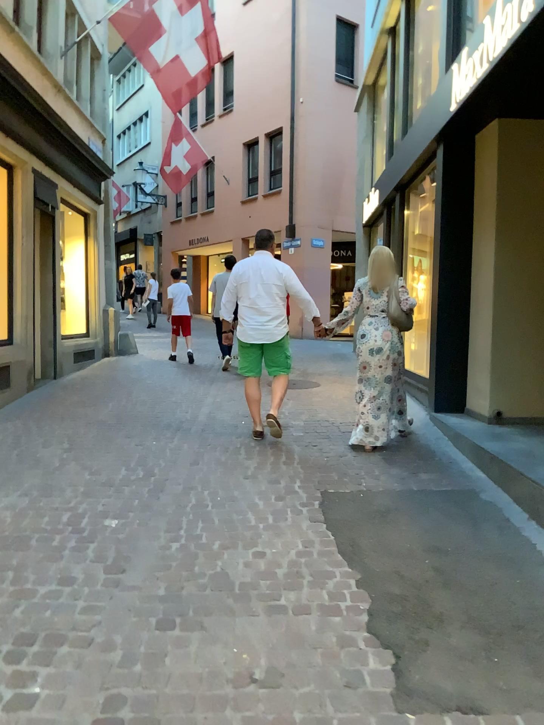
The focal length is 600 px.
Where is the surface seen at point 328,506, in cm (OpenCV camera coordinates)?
(34, 91, 359)

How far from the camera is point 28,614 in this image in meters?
2.41

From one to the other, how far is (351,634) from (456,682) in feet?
1.37

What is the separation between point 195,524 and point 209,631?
1.03m

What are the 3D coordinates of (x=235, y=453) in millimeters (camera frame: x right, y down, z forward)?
(-279, 770, 4699)

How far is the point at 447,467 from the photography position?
14.4 ft

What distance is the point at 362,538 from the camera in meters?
3.15

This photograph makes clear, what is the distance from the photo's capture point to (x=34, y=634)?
7.47 ft

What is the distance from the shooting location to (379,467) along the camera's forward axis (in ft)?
14.4

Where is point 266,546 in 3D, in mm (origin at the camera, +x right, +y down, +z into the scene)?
(-23, 969, 3035)

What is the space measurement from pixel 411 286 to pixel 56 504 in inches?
123

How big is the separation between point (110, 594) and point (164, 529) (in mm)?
682

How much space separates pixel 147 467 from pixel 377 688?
265 cm

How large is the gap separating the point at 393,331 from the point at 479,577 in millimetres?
2440

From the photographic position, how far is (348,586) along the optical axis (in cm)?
264

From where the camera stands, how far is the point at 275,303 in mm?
4984

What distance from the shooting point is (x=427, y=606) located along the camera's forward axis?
2482 millimetres

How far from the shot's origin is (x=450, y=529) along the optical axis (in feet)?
10.7
